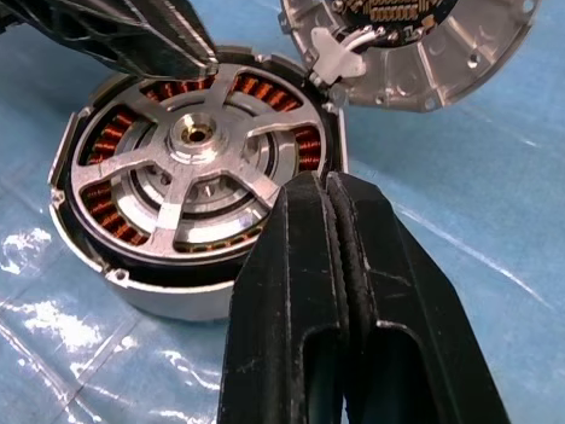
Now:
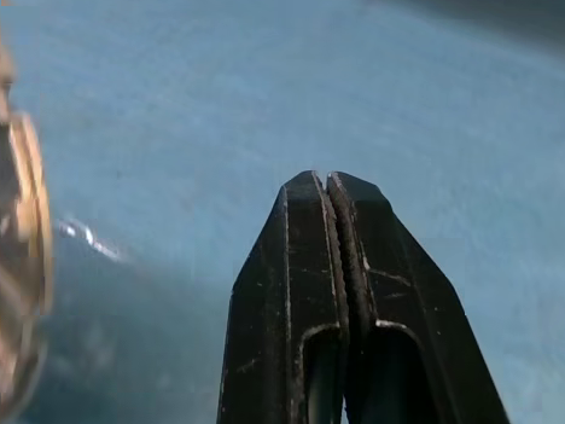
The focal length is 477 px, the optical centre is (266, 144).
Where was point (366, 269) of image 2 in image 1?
on the gripper
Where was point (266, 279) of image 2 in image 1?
on the gripper
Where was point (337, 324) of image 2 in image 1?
on the gripper
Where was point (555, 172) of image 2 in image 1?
out of view
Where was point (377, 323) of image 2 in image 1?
on the gripper
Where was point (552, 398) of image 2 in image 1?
out of view
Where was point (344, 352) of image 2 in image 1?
on the gripper
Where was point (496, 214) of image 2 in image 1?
out of view
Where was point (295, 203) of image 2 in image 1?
on the gripper
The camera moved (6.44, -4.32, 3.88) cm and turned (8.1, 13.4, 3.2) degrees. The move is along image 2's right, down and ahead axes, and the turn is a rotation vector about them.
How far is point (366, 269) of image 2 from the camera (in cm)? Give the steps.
Match in image 1: it moves with the camera, so can't triangulate
Estimated depth ≈ 6.6 cm
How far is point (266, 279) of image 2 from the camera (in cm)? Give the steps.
Match in image 1: it moves with the camera, so can't triangulate
Estimated depth ≈ 6.7 cm
